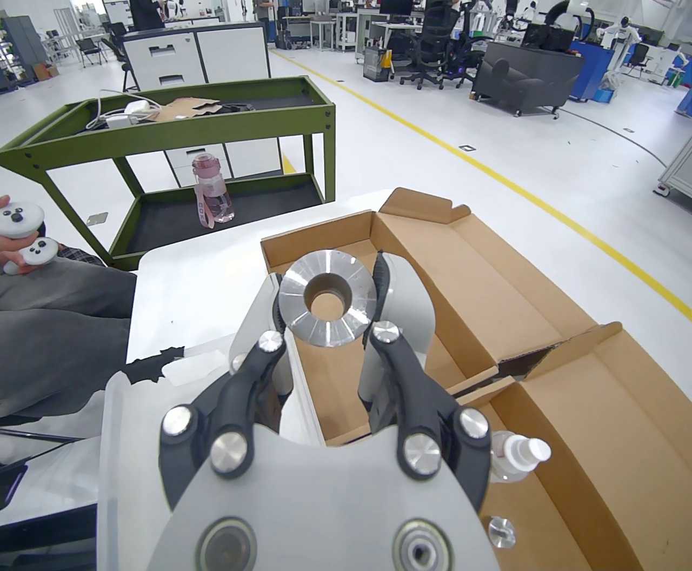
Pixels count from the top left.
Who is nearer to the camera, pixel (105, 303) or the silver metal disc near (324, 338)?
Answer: Of pixel (105, 303) and the silver metal disc near (324, 338), the camera is closer to the silver metal disc near (324, 338).
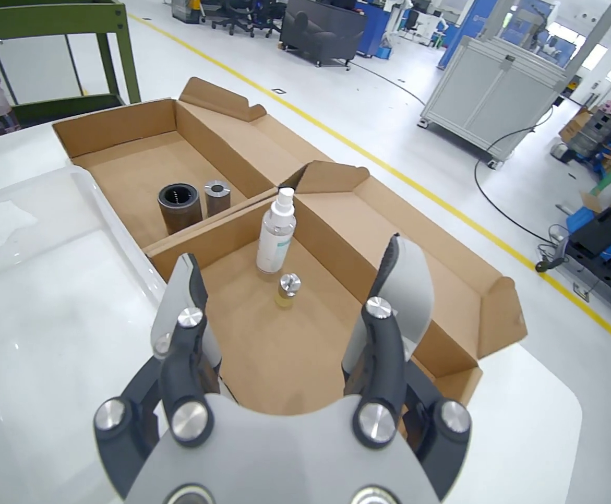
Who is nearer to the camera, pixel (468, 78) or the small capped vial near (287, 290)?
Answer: Of pixel (468, 78) and the small capped vial near (287, 290), the camera is closer to the small capped vial near (287, 290).
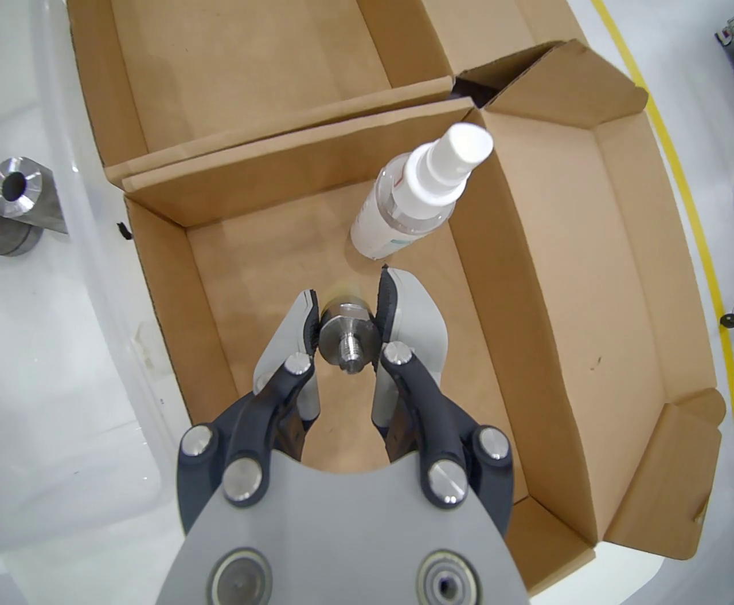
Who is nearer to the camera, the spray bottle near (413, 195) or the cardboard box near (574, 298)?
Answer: Of the spray bottle near (413, 195) and the cardboard box near (574, 298), the camera is closer to the spray bottle.
